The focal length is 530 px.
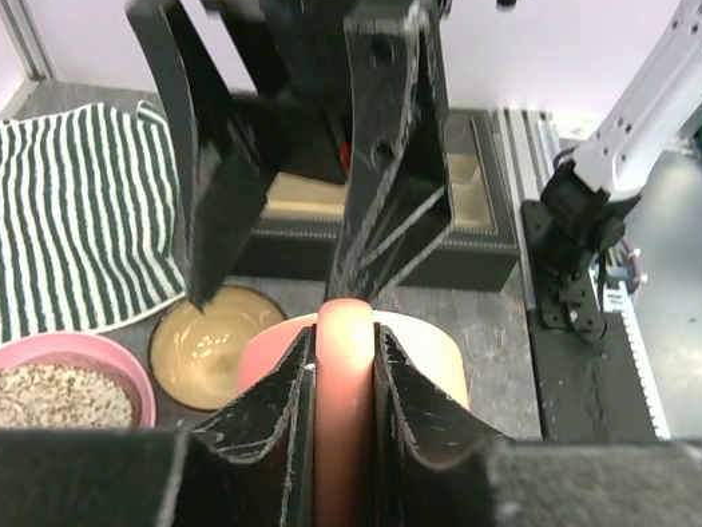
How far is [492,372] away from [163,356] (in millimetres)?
332

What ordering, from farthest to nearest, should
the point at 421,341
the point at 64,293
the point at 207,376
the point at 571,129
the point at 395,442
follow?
1. the point at 571,129
2. the point at 64,293
3. the point at 207,376
4. the point at 421,341
5. the point at 395,442

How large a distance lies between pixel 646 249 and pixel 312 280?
0.440 m

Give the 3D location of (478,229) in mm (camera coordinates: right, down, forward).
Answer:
(139, -37, 573)

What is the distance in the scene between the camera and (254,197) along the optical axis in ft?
0.801

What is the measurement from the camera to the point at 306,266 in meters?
0.585

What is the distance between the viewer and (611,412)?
21.00 inches

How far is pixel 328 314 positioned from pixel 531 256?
1.865 ft

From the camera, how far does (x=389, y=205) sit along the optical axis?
203mm

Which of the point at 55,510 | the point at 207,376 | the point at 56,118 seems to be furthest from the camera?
the point at 56,118

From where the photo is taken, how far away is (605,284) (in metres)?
0.629

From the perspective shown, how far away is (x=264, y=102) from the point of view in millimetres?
220

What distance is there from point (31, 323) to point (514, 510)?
60.2cm

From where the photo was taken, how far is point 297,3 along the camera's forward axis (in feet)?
0.554

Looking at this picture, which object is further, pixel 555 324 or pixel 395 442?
pixel 555 324

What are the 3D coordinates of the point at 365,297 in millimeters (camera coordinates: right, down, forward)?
(6, 13, 205)

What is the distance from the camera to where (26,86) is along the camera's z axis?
0.797 meters

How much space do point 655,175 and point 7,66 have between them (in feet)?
3.184

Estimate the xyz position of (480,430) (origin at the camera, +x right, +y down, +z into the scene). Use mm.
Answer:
(19, 25, 77)

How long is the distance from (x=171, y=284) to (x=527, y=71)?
1.977ft

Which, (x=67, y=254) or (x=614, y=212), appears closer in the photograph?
(x=614, y=212)

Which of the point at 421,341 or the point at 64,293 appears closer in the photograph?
the point at 421,341

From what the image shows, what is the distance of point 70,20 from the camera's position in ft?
2.504
